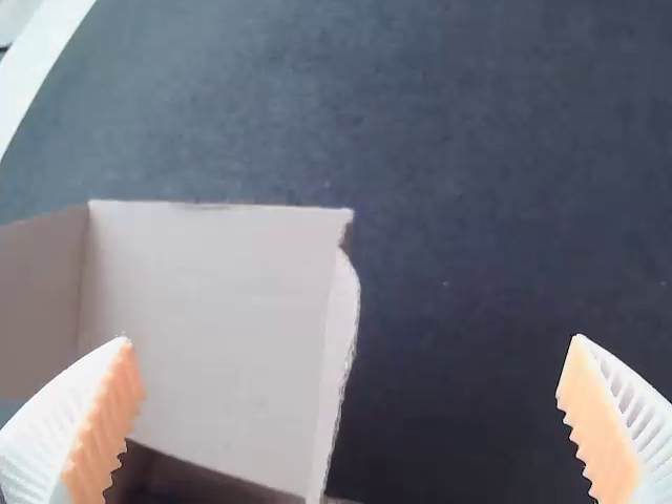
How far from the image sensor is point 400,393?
0.338 m

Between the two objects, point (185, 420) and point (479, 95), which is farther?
point (479, 95)

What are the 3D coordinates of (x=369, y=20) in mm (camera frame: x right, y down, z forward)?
(24, -232, 506)

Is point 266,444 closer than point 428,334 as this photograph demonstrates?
Yes

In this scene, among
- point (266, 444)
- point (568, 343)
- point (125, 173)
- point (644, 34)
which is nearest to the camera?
point (266, 444)

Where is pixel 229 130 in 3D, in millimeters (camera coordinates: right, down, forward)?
(-101, -118, 491)

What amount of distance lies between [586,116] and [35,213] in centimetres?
54.3

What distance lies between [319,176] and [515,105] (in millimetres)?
160

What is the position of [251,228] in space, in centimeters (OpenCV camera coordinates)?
(-4.1, -1.6, 25.8)

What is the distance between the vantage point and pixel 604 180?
0.358m

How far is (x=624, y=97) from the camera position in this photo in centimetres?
38.2

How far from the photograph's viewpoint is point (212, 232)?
0.265 m

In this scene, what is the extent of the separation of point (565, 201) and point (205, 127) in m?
0.321

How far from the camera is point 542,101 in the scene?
40.3 centimetres

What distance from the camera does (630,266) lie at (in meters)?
0.325

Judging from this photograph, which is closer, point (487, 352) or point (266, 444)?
point (266, 444)

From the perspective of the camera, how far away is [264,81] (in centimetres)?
50.8

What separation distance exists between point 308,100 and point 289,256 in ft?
0.878

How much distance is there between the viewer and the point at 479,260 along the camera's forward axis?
362mm

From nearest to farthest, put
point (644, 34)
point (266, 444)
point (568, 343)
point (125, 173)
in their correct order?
point (266, 444) → point (568, 343) → point (644, 34) → point (125, 173)

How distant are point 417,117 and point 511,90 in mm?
79

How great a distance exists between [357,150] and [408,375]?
0.181m

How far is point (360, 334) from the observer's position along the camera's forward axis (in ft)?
1.194
